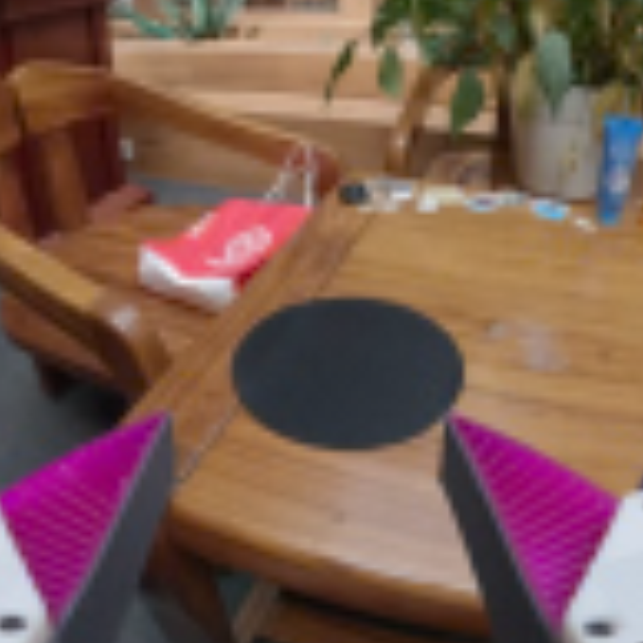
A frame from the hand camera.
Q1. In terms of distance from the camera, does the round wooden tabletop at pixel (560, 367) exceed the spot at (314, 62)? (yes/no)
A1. no

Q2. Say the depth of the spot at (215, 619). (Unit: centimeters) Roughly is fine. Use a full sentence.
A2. The distance from the camera to the spot at (215, 619) is 57 centimeters.

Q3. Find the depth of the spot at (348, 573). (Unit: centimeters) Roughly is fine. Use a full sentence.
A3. From the viewpoint of this photo, the spot at (348, 573) is 37 centimeters away.

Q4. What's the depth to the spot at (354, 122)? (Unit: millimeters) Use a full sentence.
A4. The distance from the camera to the spot at (354, 122) is 1812 millimeters.

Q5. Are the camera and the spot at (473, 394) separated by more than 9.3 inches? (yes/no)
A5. yes

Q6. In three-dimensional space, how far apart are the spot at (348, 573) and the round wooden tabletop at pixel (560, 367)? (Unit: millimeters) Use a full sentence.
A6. Measured point to point, the spot at (348, 573) and the round wooden tabletop at pixel (560, 367) are 292 millimeters apart.

